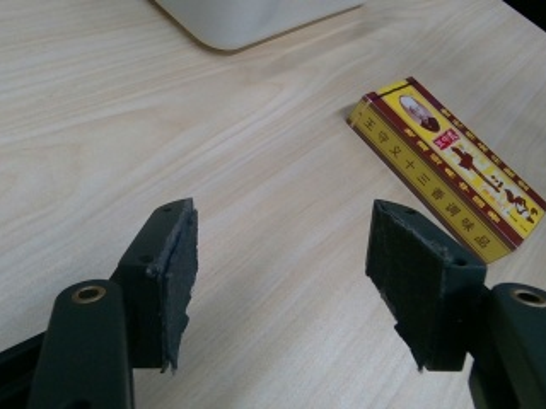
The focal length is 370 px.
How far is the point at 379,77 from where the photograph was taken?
0.292 metres

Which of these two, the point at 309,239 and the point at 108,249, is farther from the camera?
the point at 309,239

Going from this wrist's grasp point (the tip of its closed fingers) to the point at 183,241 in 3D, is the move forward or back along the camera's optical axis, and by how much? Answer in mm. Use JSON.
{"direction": "back", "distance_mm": 28}

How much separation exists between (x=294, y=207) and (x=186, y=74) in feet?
0.337

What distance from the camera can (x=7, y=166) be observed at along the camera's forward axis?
14.8 centimetres

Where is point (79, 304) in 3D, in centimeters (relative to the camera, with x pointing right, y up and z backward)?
(-3.4, -1.7, -6.2)

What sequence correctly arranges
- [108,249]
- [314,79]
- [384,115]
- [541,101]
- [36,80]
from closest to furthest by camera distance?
[108,249] → [36,80] → [384,115] → [314,79] → [541,101]

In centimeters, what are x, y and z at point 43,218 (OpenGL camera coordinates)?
(-9.2, -0.6, -14.3)

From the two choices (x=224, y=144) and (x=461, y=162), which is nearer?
(x=224, y=144)

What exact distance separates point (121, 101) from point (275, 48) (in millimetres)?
123

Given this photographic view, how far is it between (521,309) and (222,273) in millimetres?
115

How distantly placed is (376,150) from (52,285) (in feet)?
0.631

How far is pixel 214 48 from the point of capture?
0.238 meters

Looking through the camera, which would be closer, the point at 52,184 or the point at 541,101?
the point at 52,184

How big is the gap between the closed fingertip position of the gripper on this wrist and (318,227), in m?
0.081

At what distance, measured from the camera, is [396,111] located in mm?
232

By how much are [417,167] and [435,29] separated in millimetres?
232

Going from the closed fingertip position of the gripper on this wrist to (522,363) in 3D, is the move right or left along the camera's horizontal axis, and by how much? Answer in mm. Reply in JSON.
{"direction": "right", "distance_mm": 34}

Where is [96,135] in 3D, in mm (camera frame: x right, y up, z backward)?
(-85, 33, -172)

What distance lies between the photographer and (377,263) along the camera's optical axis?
0.098m

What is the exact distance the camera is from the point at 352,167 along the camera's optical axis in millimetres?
226

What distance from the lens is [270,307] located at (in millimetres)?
159

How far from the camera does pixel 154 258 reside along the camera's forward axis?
2.81 inches

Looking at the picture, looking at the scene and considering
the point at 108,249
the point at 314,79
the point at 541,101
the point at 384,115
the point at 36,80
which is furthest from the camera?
the point at 541,101

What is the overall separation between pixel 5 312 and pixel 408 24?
390 millimetres

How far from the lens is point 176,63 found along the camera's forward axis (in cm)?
21.8

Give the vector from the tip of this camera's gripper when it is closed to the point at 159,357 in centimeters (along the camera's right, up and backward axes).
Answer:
(-2.5, -2.2, 4.3)
